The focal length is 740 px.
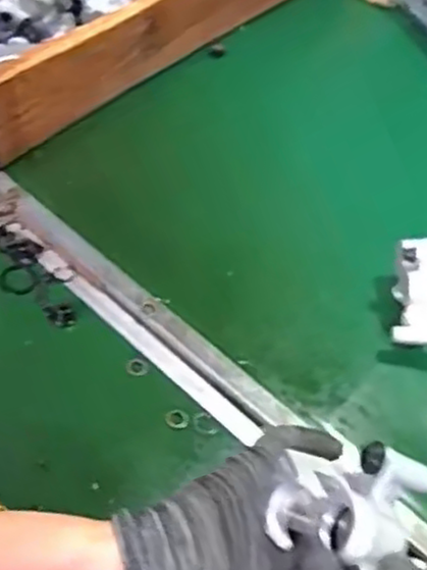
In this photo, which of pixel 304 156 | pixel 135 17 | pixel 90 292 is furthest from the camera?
pixel 304 156

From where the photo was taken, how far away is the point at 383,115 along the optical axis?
791 millimetres

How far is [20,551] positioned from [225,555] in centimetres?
10.3

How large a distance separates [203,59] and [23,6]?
20.6cm

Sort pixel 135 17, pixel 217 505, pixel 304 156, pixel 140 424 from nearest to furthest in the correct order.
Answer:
pixel 217 505 → pixel 140 424 → pixel 135 17 → pixel 304 156

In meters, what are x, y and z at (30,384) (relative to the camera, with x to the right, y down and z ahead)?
(-0.144, 0.079, 0.570)

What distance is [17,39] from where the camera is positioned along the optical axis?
734 mm

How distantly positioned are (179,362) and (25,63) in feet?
0.96

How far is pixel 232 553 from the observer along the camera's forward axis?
358mm

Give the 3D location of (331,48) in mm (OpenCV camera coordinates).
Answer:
(132, -264, 855)

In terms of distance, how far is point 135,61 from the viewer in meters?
0.76

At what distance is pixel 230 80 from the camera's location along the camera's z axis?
32.31 inches

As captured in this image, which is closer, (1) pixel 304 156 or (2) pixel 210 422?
(2) pixel 210 422

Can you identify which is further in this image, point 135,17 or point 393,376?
point 135,17

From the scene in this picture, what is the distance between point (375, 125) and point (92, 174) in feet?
0.98

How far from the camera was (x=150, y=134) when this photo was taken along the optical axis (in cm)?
78.5

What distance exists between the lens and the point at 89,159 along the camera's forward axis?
75.0cm

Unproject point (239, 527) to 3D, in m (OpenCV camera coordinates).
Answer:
(0.013, 0.121, 0.361)

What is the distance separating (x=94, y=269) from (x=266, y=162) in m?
0.25

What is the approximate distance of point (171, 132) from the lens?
79.2 centimetres

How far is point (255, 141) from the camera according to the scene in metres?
0.80

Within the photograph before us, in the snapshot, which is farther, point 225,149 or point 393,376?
point 225,149

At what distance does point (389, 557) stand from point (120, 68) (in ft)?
1.81
